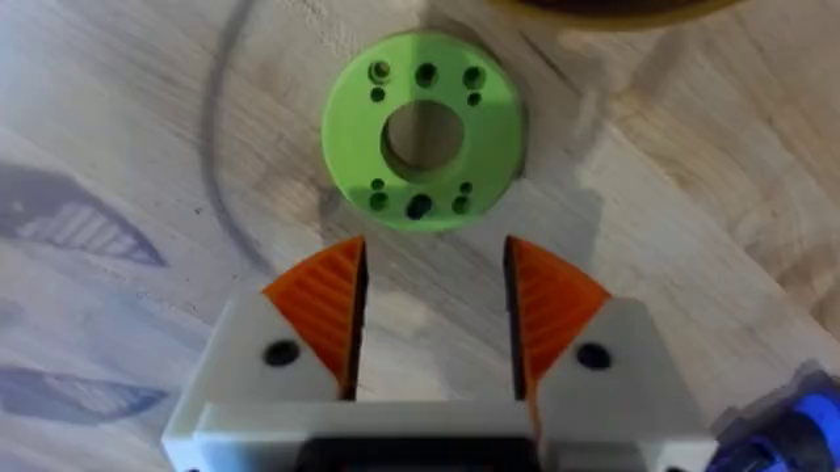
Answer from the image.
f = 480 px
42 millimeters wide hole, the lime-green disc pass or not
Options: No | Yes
No
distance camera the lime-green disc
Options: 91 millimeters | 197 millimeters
197 millimeters
